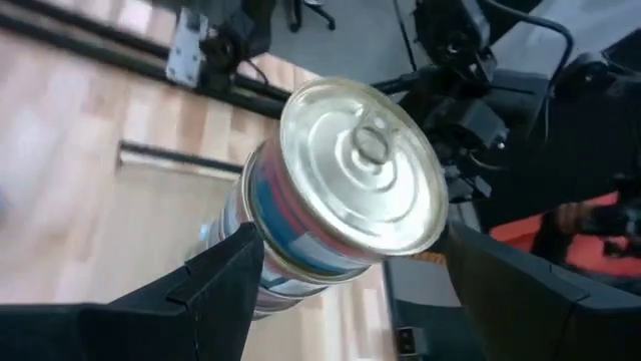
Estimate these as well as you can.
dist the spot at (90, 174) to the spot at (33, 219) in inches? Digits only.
3.2
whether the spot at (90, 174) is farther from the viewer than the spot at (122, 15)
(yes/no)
no
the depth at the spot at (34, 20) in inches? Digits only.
19.4
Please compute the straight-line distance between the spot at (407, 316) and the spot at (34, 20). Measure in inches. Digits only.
30.7
